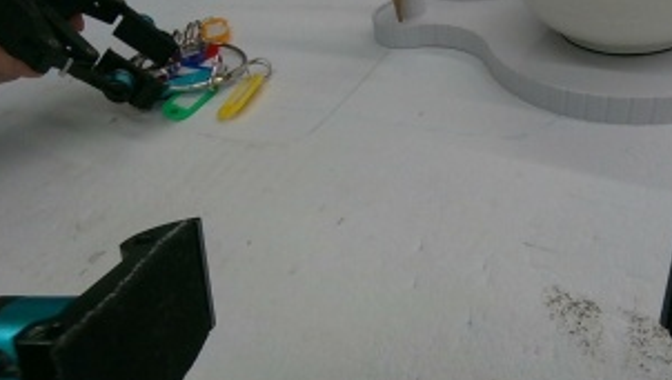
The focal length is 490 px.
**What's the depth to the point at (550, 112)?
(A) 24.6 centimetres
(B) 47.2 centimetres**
(A) 24.6 centimetres

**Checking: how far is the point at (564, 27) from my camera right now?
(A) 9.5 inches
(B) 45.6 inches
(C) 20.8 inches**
(A) 9.5 inches

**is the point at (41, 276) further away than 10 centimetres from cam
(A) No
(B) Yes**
(B) Yes

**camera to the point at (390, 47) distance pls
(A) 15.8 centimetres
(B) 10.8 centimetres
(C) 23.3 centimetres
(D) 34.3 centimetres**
(D) 34.3 centimetres

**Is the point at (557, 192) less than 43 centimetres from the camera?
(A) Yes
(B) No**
(A) Yes

